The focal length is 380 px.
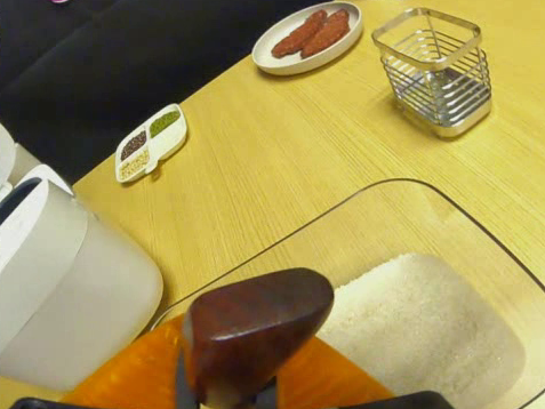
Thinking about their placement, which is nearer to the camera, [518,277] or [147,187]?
[518,277]

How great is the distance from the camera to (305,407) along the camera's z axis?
0.084 meters

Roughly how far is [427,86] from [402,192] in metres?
0.113

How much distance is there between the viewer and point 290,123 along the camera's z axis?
0.475 metres

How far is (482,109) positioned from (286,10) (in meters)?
0.620

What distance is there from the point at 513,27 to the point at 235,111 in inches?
18.09

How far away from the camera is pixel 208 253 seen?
40.4 centimetres

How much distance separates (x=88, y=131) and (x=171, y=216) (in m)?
0.429

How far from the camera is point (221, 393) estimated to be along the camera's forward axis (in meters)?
0.091

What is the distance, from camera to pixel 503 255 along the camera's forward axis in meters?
0.250

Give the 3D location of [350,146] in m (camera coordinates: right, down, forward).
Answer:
(0.088, -0.071, 0.401)

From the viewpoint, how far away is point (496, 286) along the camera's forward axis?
0.782ft

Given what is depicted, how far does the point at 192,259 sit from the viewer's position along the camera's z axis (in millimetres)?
406

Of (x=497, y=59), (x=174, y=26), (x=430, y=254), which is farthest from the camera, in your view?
(x=174, y=26)

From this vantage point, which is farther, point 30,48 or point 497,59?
point 30,48

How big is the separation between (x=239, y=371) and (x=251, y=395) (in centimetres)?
1.8

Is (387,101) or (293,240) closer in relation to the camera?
(293,240)

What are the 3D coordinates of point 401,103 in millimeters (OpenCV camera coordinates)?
(144, -119, 370)

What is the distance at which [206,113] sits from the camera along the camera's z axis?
1.960 ft

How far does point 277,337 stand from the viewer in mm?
81

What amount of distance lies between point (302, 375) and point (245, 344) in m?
0.036

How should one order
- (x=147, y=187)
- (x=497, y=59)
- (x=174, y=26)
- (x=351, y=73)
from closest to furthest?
(x=497, y=59) < (x=351, y=73) < (x=147, y=187) < (x=174, y=26)

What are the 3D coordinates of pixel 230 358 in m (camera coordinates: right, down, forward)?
(-0.009, 0.043, 0.081)
